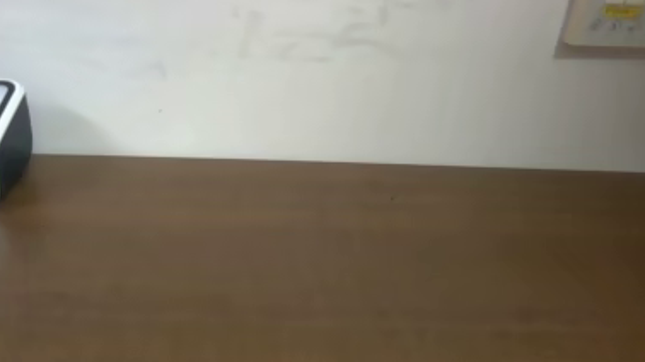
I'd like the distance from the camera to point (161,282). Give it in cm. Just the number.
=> 40.4
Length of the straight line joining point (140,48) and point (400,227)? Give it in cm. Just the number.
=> 31.8
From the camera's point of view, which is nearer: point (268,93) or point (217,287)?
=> point (217,287)
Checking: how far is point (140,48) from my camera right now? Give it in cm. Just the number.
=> 56.4
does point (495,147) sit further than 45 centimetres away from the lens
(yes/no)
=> yes
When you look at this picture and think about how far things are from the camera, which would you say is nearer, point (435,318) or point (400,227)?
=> point (435,318)
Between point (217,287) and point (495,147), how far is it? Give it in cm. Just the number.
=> 39.2
